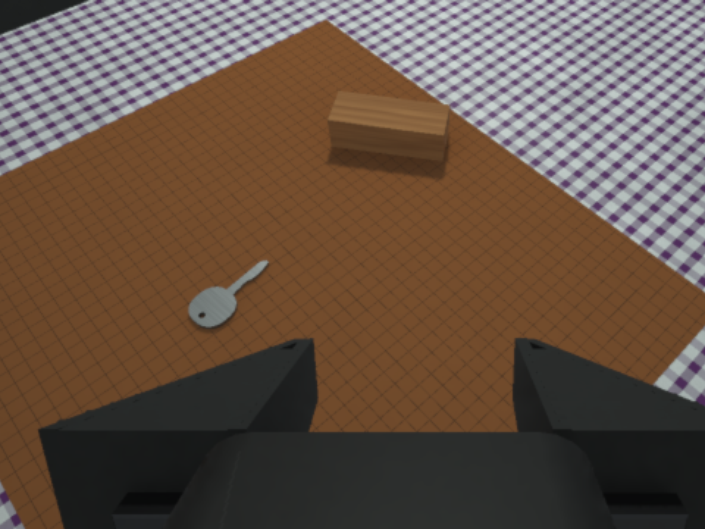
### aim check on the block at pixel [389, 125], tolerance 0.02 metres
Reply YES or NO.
NO

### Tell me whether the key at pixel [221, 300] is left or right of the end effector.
The key at pixel [221, 300]? left.

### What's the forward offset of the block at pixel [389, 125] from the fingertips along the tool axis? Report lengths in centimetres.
Around 28.4 centimetres forward.

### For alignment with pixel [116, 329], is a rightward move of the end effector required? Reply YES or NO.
NO

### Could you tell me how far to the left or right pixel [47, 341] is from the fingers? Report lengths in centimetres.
Should be 21.8 centimetres left.

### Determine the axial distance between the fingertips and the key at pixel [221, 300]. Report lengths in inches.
I'd say 7.5 inches.

